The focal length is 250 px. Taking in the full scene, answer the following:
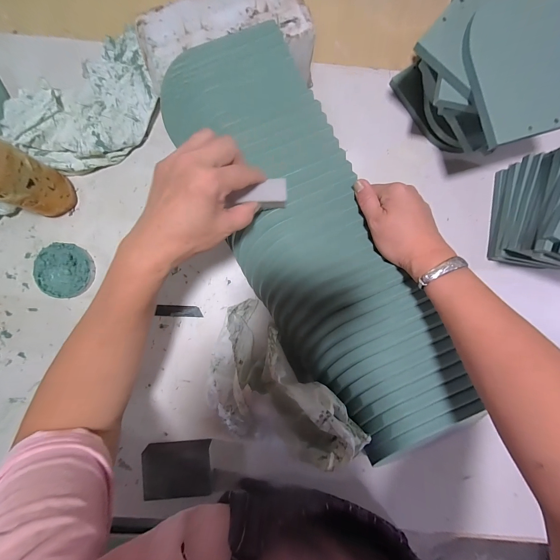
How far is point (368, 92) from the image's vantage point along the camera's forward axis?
1.359 ft

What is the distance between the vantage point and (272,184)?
0.852ft

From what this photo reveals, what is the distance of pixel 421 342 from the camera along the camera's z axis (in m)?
0.30

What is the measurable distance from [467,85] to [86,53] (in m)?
0.55

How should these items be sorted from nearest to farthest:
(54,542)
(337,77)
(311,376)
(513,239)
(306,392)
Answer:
(54,542)
(306,392)
(311,376)
(513,239)
(337,77)

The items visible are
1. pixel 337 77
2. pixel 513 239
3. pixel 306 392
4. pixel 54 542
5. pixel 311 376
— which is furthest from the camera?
pixel 337 77

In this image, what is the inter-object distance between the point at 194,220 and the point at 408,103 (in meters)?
0.43

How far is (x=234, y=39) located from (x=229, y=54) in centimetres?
1.9

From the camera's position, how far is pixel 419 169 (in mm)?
416

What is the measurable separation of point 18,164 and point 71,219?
0.11 m

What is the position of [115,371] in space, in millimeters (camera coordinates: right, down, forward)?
(-159, 89, 241)

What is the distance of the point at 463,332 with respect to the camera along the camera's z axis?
22.3 centimetres

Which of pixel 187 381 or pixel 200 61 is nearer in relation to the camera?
pixel 200 61

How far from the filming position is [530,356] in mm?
190

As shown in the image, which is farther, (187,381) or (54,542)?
(187,381)

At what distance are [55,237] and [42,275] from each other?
0.206 feet

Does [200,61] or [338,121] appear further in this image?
[338,121]

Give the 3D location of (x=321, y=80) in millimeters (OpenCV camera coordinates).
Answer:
(68, -329, 411)

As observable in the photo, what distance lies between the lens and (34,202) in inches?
13.51

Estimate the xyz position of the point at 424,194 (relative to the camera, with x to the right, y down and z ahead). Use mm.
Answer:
(244, -143, 421)

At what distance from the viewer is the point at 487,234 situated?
1.365 ft

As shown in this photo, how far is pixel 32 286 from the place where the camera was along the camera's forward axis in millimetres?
395

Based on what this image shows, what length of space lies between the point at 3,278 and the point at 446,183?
72.7 centimetres
